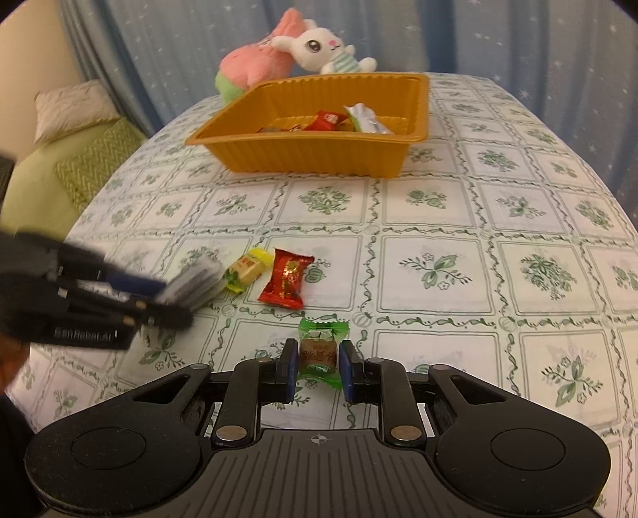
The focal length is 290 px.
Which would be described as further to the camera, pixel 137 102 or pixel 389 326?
pixel 137 102

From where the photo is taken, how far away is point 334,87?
0.377 m

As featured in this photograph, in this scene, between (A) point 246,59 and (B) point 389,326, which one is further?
(A) point 246,59

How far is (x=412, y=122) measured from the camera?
28.9 cm

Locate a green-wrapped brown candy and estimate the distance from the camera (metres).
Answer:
[319, 352], 0.140 metres

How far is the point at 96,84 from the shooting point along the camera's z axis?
915 millimetres

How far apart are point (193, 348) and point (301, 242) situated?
125mm

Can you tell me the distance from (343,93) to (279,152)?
0.178 meters

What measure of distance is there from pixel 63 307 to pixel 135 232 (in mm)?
247

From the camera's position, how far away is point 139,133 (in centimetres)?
111.8

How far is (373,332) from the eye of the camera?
0.189 meters

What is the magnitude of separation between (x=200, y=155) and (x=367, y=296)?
14.41 inches

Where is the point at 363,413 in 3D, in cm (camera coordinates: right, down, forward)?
(2.6, 7.8, 15.7)

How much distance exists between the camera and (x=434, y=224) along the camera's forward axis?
0.787ft

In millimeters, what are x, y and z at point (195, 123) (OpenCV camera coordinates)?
(-264, -326, 541)

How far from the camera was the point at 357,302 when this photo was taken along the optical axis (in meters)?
0.206

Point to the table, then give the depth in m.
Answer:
(498, 222), 0.229 m

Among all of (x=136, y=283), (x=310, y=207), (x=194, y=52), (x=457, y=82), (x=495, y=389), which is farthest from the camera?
(x=194, y=52)

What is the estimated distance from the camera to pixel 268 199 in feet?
0.998
